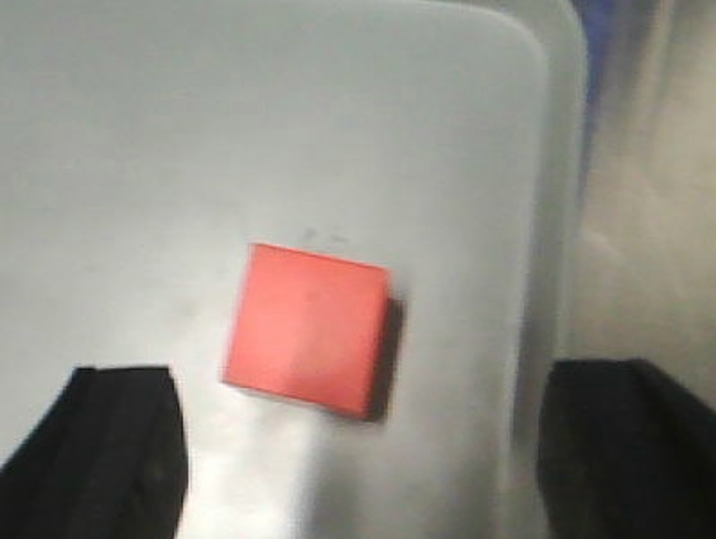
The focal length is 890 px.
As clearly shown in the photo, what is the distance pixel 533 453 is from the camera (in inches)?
9.43

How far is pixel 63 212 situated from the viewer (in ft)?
0.86

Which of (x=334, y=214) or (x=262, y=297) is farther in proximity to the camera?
(x=334, y=214)

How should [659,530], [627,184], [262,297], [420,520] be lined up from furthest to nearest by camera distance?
1. [627,184]
2. [420,520]
3. [262,297]
4. [659,530]

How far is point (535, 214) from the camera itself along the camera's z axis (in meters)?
0.26

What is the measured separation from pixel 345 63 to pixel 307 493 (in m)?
0.12

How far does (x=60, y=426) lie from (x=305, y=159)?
0.17 metres

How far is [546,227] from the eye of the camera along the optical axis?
0.25 metres

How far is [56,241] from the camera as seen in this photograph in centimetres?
25.9

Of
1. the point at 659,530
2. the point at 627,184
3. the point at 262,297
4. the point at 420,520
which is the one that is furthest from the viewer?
the point at 627,184

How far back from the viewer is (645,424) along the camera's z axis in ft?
0.34

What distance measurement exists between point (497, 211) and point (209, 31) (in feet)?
0.34

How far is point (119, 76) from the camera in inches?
10.63

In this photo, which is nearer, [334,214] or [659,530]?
[659,530]

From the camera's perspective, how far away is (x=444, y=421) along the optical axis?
0.24 m

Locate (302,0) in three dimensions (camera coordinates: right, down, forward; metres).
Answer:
(-0.017, -0.084, 0.272)

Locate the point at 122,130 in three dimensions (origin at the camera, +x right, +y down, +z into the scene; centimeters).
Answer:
(-7.1, -4.2, 26.6)

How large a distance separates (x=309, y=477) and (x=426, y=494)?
0.03 metres

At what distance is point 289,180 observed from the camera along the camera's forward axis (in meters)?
0.26

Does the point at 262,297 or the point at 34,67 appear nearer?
the point at 262,297

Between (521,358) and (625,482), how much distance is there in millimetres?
150

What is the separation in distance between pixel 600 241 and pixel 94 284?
0.478 feet

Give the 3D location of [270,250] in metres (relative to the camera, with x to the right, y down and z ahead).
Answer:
(-0.022, -0.005, 0.219)
